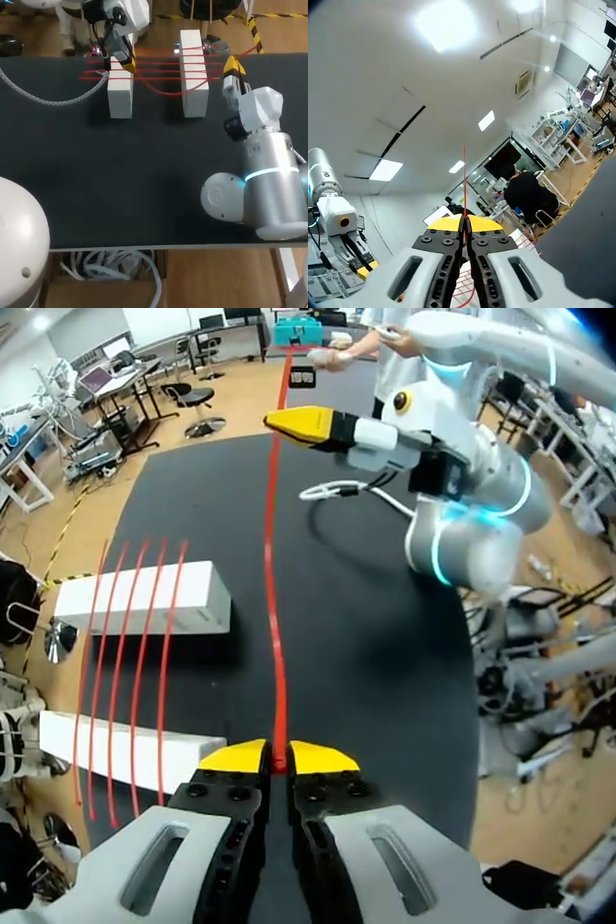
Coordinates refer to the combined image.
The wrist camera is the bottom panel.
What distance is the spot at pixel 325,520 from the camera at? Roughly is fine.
Its depth is about 48 centimeters.

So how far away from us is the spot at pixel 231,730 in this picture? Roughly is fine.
35 centimeters from the camera.

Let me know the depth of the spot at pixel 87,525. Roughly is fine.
Depth: 149 centimeters.

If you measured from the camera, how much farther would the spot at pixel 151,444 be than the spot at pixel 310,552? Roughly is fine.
Just about 131 centimeters.

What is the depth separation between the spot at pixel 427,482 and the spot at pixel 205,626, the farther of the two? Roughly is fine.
The spot at pixel 205,626 is farther by 14 centimeters.

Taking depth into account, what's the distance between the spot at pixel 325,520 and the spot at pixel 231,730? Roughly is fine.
They're about 39 centimeters apart.

